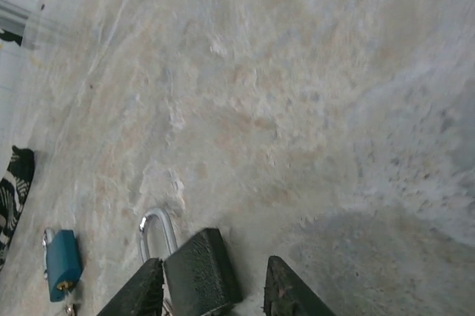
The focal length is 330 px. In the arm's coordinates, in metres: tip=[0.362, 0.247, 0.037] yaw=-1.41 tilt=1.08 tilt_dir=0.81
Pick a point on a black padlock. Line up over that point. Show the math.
Black padlock: pixel (203, 276)
Where the gripper would land: (270, 274)
Offset right in the picture ≈ -0.022 m
Offset up in the picture ≈ 0.000 m
Picture right, in the arm's axes = (cos(yaw), sin(yaw)) = (cos(-1.41), sin(-1.41)) = (0.160, -0.987)
Picture up, in the arm's axes = (-sin(yaw), cos(yaw)) = (0.987, 0.160)
Move = offset right × picture right + offset up × picture up = -0.022 × (0.160, -0.987) + 0.000 × (0.987, 0.160) = (-0.004, 0.022) m
Target = tip + move = (0.362, 0.247) + (-0.004, 0.022) = (0.358, 0.269) m
Distance to move = √((-0.004)² + 0.022²) = 0.022 m
Lined up before moving (within 0.02 m)? 0.022 ≥ 0.02, so no
